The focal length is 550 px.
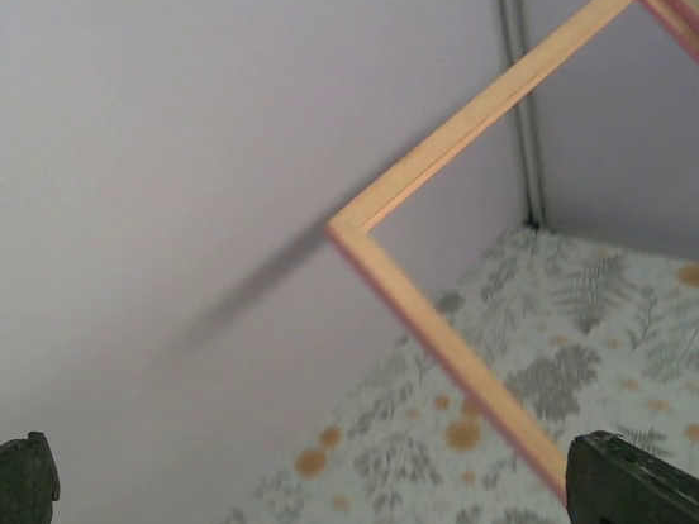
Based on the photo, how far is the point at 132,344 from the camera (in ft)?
1.600

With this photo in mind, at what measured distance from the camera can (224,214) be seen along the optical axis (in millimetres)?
525

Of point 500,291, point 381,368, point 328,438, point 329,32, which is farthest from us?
point 500,291

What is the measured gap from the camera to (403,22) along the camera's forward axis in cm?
63.2

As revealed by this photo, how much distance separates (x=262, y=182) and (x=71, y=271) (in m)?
0.202

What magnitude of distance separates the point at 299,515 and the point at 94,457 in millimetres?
236

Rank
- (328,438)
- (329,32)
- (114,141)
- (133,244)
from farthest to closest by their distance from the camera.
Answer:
(328,438) > (329,32) > (133,244) > (114,141)

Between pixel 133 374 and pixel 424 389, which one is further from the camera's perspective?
pixel 424 389

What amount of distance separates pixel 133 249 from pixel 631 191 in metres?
0.680

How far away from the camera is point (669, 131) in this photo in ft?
2.377

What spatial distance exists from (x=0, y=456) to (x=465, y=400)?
632 mm

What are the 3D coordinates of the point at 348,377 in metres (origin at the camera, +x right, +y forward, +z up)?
(-0.003, 0.723, -0.152)

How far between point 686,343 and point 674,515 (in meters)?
0.669

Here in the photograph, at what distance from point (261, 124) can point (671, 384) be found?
0.506 m

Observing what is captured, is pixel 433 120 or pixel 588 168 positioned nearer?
pixel 433 120

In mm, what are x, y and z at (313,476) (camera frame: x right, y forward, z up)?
(-43, 637, -251)

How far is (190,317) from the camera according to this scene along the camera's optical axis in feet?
1.722

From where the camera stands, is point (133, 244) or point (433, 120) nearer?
point (133, 244)

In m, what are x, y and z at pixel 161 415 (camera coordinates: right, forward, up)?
(-0.188, 0.529, -0.153)

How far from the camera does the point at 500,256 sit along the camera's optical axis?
86.2cm

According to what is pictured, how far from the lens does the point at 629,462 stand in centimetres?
8.1

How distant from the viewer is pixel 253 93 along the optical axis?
0.516 m

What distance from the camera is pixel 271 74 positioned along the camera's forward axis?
0.524 m
